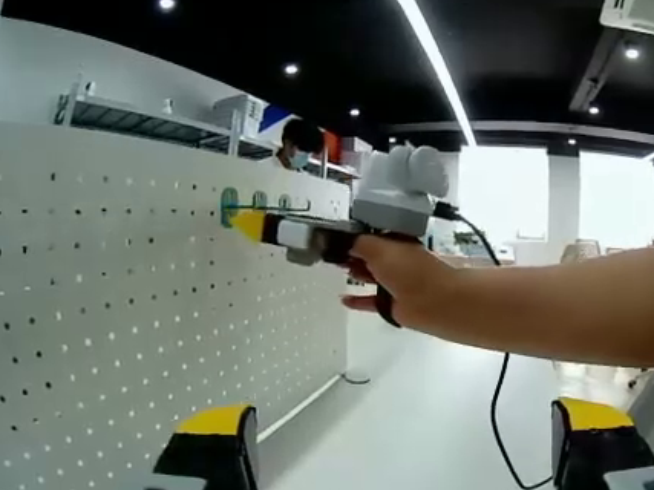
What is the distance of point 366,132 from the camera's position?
18.147 feet

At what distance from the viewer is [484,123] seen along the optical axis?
442.3 cm

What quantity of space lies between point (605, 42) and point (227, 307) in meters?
3.450

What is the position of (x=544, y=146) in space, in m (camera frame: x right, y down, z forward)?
(3.821, -1.871, 4.692)

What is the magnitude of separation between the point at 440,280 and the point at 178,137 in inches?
116.23

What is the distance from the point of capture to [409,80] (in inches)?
144.26

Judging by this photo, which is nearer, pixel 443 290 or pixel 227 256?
pixel 443 290

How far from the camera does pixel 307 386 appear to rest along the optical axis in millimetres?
507

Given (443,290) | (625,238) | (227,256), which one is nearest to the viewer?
(443,290)

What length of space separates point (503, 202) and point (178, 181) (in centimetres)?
581.1

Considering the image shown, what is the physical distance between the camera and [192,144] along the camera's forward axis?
2898 mm

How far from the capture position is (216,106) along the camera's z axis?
289.1cm

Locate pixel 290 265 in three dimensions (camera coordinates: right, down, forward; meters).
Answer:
(-0.053, 0.029, 0.461)

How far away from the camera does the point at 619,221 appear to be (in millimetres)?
3879

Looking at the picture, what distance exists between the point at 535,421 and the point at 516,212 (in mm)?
5549

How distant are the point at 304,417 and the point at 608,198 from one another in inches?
241.45

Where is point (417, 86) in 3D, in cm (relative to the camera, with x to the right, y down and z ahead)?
(110.0, -212.1, 381.3)

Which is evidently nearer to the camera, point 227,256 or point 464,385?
point 227,256

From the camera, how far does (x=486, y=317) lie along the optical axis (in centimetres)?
19.3

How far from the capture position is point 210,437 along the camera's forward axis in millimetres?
83

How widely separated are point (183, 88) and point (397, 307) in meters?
3.257

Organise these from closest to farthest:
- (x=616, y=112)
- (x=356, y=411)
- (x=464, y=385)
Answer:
(x=356, y=411) → (x=464, y=385) → (x=616, y=112)

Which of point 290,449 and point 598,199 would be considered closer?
point 290,449
